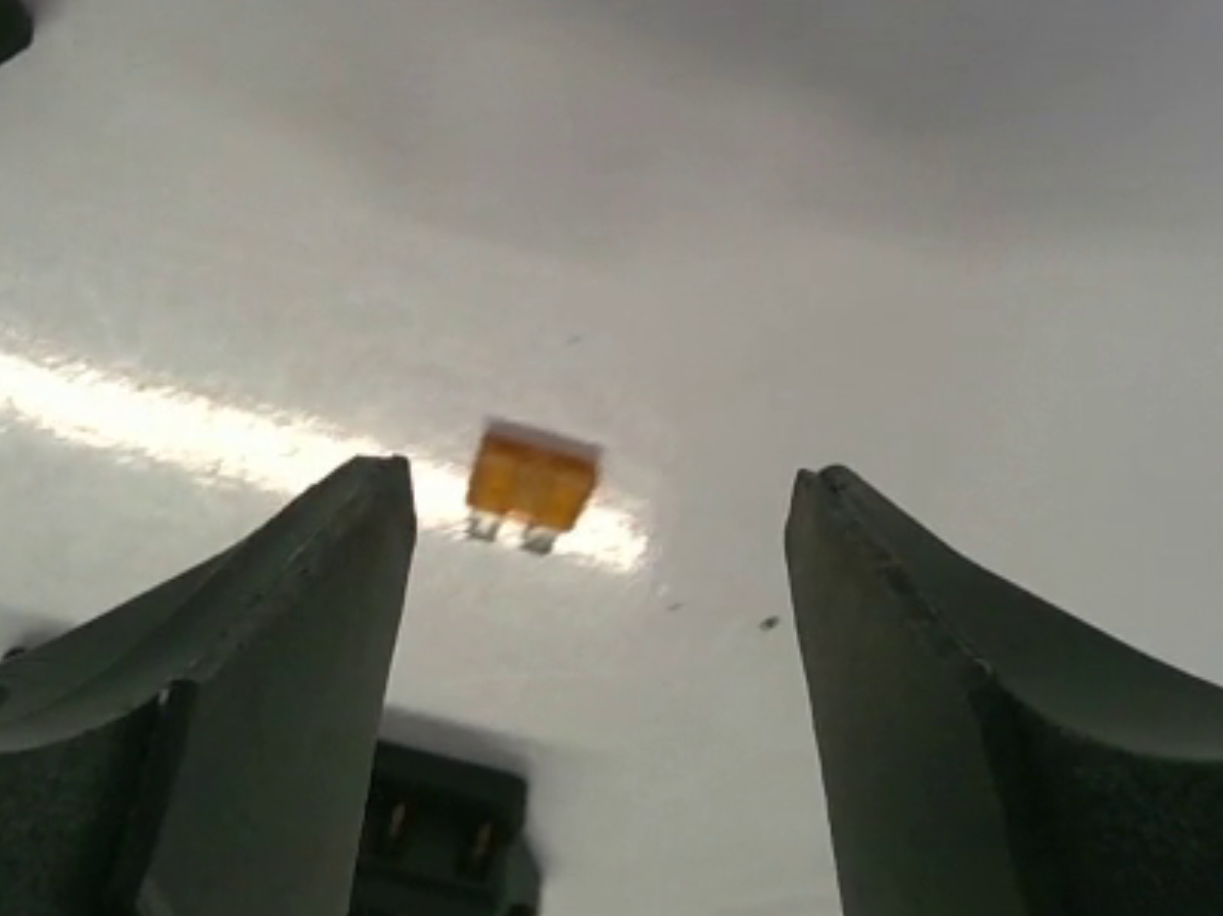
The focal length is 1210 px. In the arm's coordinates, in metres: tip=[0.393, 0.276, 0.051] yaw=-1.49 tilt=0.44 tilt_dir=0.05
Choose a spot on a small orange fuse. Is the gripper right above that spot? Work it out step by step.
Small orange fuse: at (534, 479)
Where the gripper would land: (581, 357)
Gap right in the picture ≈ -0.008 m
Gap up in the picture ≈ -0.020 m
Picture right, in the arm's axes = (cos(yaw), sin(yaw)) = (cos(-1.49), sin(-1.49)) = (0.081, -0.997)
Picture up, in the arm's axes = (-sin(yaw), cos(yaw)) = (0.997, 0.081)
Move = gap right × picture right + gap up × picture up = -0.008 × (0.081, -0.997) + (-0.020) × (0.997, 0.081) = (-0.021, 0.006) m
New position = tip + move = (0.393, 0.276) + (-0.021, 0.006) = (0.372, 0.282) m
Distance to move = √((-0.021)² + 0.006²) = 0.022 m
Lined up (within 0.02 m)? 0.022 ≥ 0.02, so no
